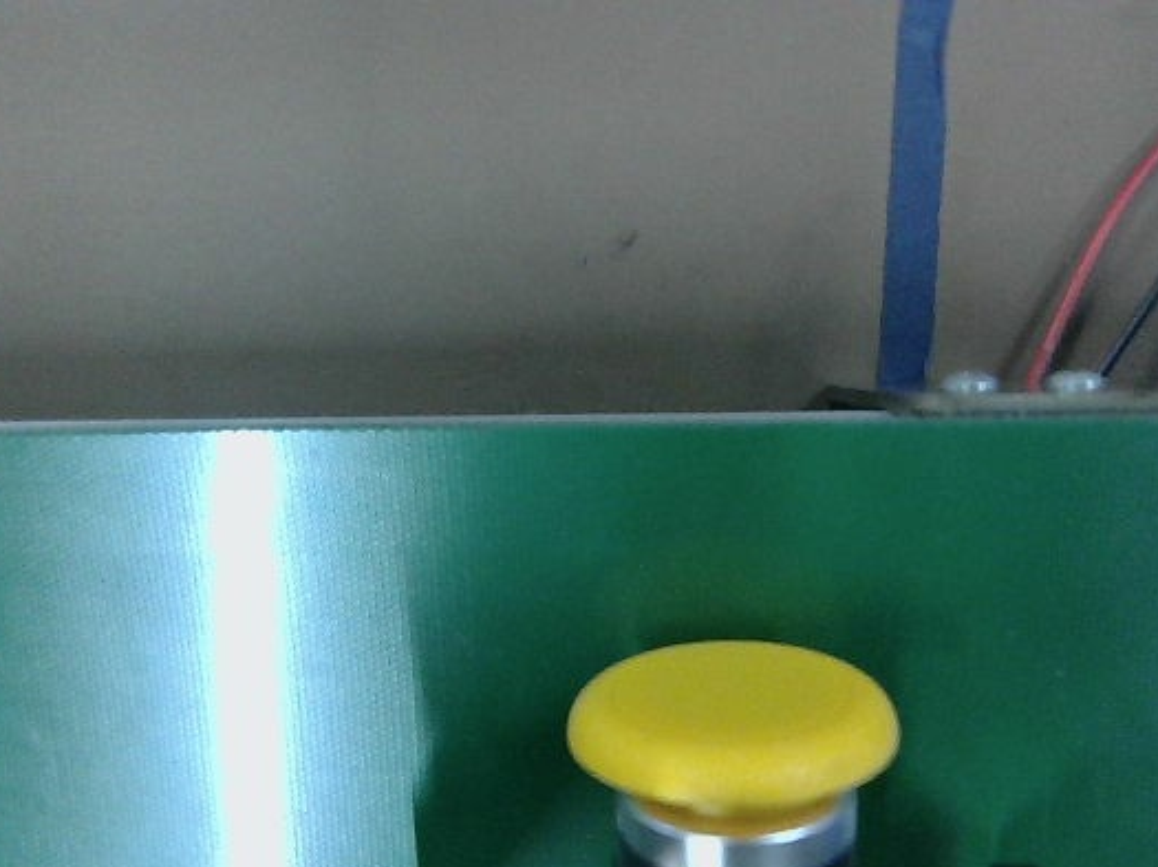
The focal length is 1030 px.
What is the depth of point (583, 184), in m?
0.203
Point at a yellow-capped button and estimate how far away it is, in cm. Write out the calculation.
Position in the image: (728, 733)
Edge pixels: (567, 737), (898, 737)
Apparent span = 898 - 567 = 331 px
True span ~ 4.0 cm
Depth = focal length * true span / apparent span = 1030 * 4.0 / 331 = 12.4 cm
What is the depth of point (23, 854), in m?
0.155
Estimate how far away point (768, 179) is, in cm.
20.0
